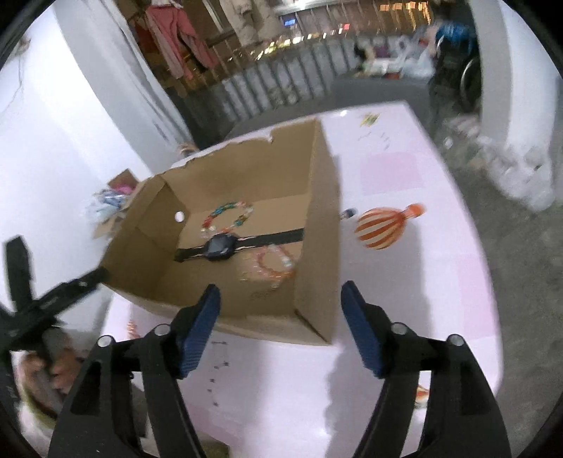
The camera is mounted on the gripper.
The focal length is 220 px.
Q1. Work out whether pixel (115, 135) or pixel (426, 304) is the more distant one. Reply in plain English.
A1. Comparing how far pixel (115, 135) and pixel (426, 304) are from the camera, the farther is pixel (115, 135).

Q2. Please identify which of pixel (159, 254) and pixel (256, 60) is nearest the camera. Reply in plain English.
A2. Pixel (159, 254) and pixel (256, 60) differ in depth, and the closer of them is pixel (159, 254).

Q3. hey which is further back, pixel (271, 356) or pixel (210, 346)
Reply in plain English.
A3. Of pixel (271, 356) and pixel (210, 346), the more remote from the camera is pixel (210, 346).

